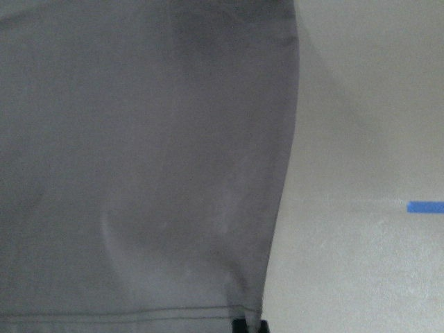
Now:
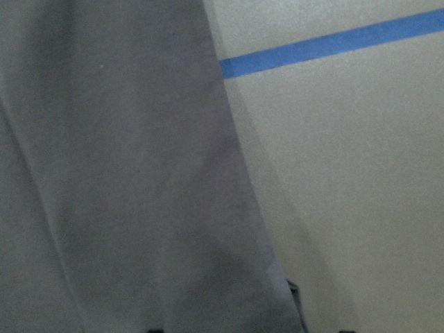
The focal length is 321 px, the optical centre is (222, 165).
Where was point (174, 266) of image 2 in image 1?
out of view
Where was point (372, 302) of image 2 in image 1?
out of view
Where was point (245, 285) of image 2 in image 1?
out of view
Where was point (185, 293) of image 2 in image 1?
out of view
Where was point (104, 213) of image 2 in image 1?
out of view
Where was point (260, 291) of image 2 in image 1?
out of view
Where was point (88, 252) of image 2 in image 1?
out of view
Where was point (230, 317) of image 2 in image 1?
out of view
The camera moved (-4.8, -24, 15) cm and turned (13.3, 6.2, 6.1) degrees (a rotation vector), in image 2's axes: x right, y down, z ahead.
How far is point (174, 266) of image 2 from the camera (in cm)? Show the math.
Match in image 1: out of view, so can't triangulate
Estimated depth ≈ 16.2 cm
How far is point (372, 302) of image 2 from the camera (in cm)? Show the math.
Match in image 1: out of view, so can't triangulate
Estimated depth ≈ 14.9 cm
